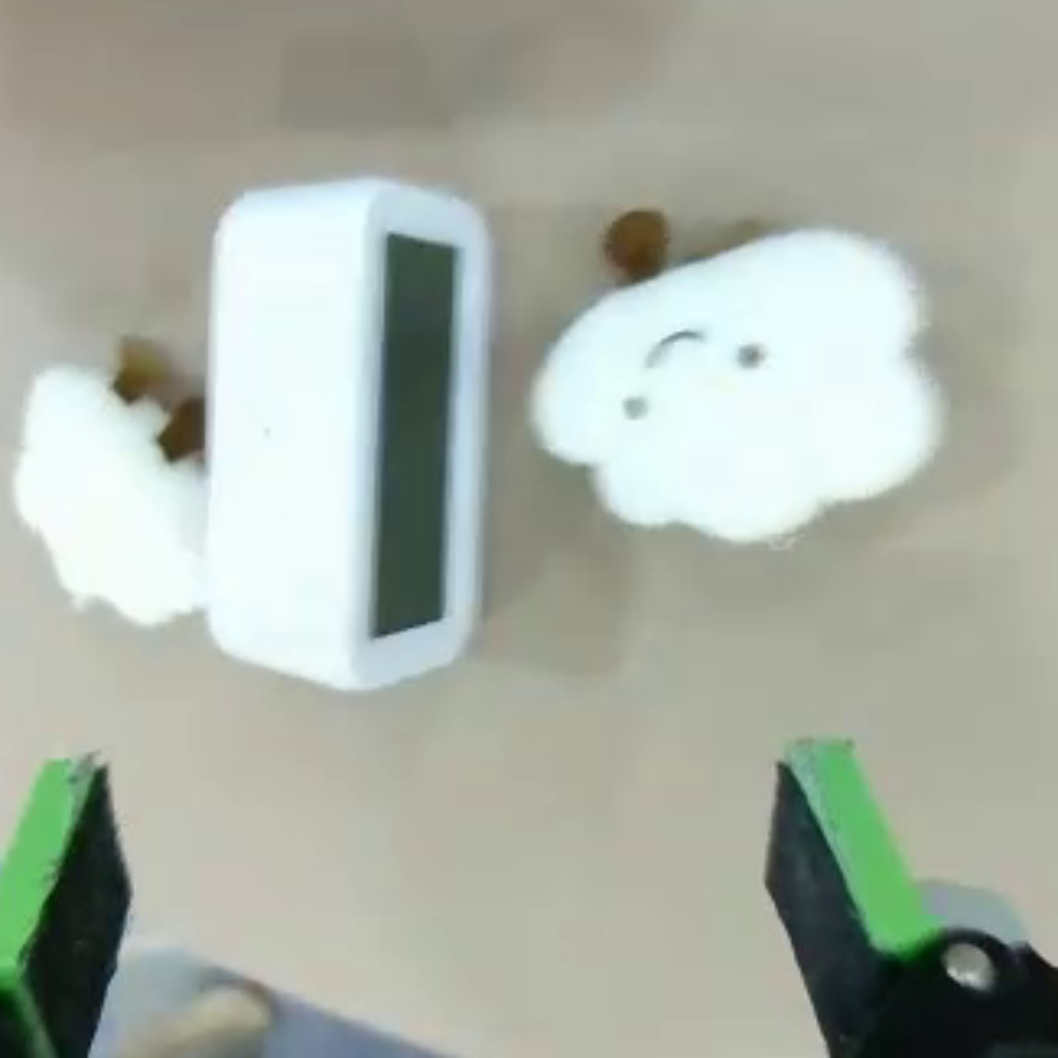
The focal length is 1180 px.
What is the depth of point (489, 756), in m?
0.358
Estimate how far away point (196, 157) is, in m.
0.401
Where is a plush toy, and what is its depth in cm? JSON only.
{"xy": [747, 389], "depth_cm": 26.6}
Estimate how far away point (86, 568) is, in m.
0.389
